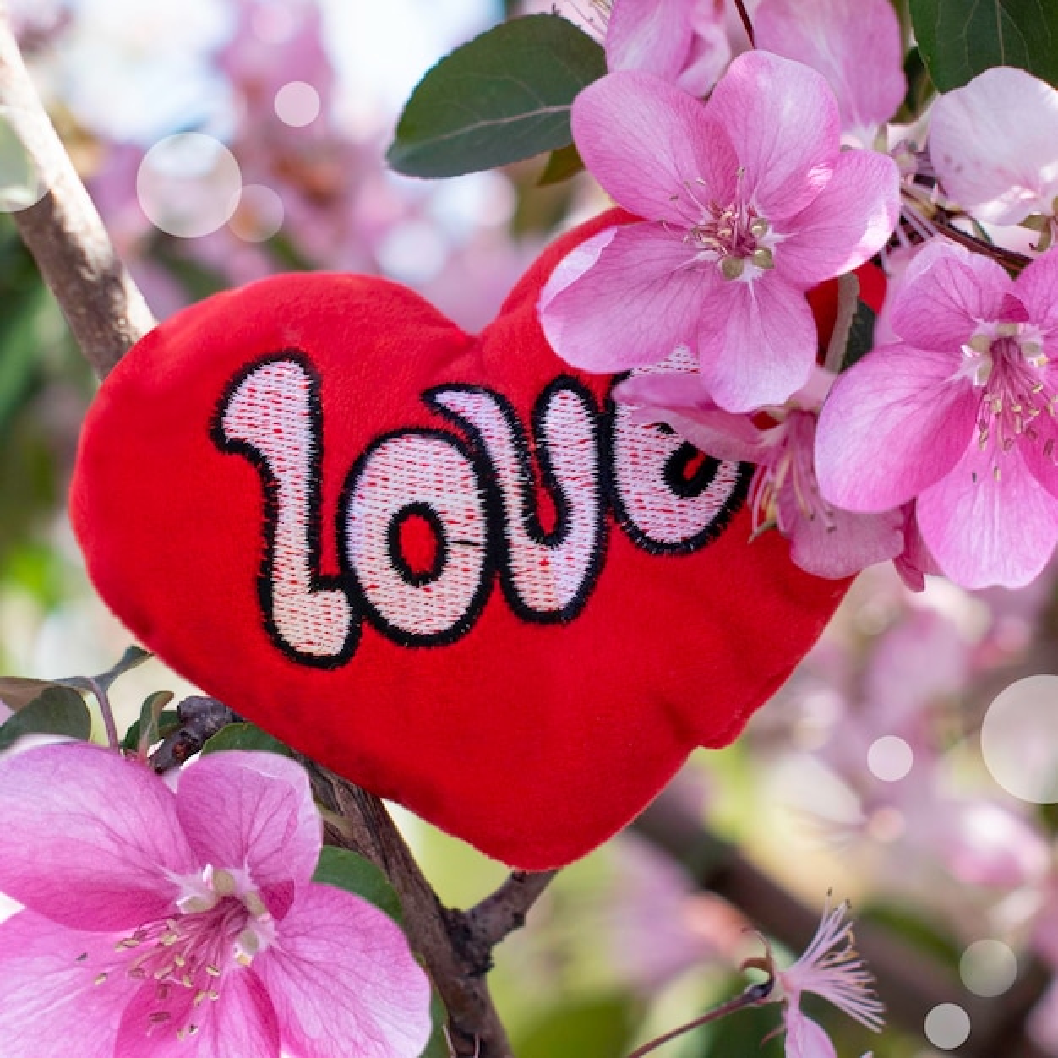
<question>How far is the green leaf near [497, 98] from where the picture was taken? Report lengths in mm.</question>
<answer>285 millimeters</answer>
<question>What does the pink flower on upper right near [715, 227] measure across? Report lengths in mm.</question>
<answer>44 millimeters</answer>
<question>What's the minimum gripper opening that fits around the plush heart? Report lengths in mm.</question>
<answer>92 millimeters</answer>
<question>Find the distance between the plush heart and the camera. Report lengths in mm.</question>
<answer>247 millimeters</answer>
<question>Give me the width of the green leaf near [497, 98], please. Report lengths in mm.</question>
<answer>19 millimeters</answer>
